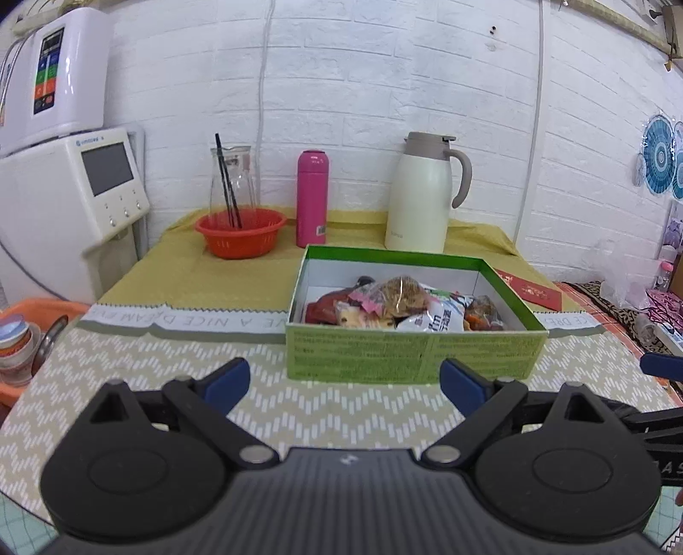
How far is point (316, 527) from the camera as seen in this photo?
40mm

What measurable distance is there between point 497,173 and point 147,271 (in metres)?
0.81

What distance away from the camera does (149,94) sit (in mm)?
530

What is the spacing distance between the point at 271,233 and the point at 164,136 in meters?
0.38

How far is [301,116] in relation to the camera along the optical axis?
2.011ft

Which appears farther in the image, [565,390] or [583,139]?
[583,139]

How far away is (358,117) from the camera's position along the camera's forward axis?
626mm

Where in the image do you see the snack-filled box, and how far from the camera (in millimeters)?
(410, 357), 301 millimeters

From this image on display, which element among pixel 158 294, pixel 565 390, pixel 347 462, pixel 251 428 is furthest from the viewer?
pixel 158 294

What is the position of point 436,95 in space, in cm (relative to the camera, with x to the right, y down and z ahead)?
(19.2, -42.5, 61.2)

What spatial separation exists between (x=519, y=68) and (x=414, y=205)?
48.4 cm

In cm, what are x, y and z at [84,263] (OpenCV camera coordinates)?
(-52.5, -4.0, 45.9)

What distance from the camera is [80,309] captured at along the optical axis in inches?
18.89

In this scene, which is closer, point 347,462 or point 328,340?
point 347,462

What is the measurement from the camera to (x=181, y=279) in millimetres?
480

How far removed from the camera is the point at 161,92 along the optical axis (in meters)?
0.53

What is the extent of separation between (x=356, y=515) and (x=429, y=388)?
0.29m

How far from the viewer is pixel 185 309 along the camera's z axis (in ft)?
1.32
